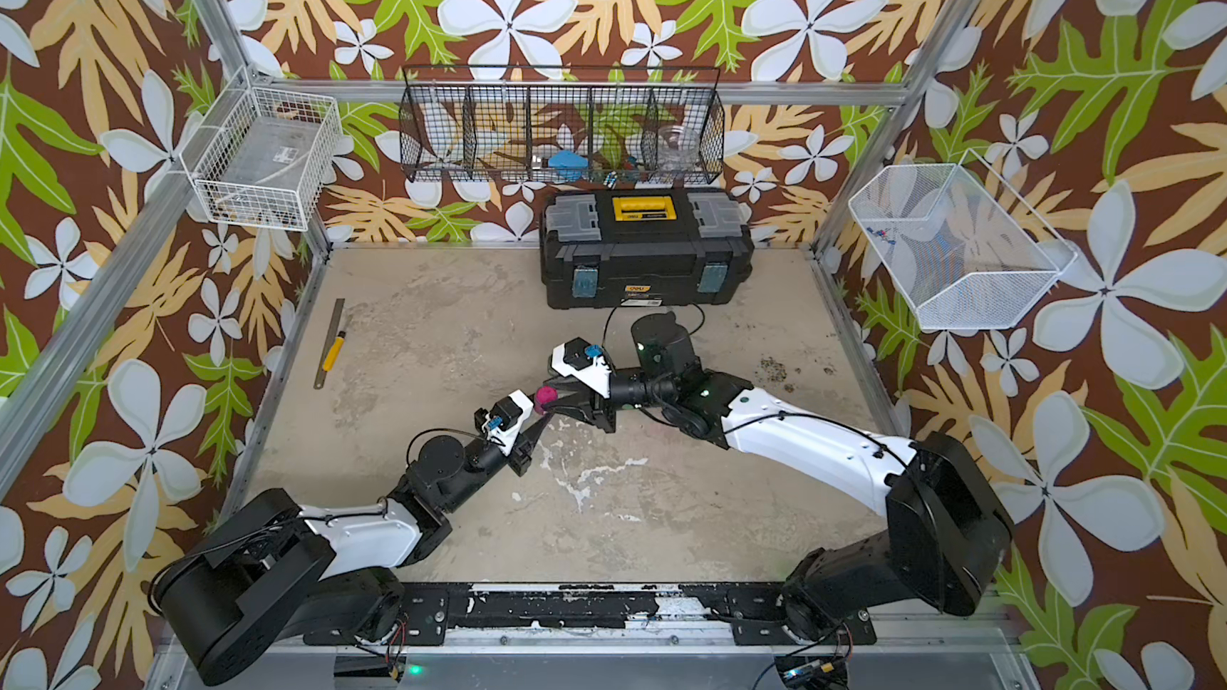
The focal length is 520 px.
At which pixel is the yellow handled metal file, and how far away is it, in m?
(337, 339), 1.055 m
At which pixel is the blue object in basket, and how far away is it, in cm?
(571, 165), 95.9 cm
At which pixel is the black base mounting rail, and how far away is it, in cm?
(754, 614), 75.7 cm
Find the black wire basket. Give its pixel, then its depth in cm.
(532, 125), 98.6 cm
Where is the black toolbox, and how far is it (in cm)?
(599, 247), 98.6 cm
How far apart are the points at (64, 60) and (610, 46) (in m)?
0.746
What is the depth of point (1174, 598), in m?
0.541
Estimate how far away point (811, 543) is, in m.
0.834
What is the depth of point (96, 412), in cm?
63.0
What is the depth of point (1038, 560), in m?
0.706
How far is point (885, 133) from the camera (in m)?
1.008
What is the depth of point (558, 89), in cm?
93.4
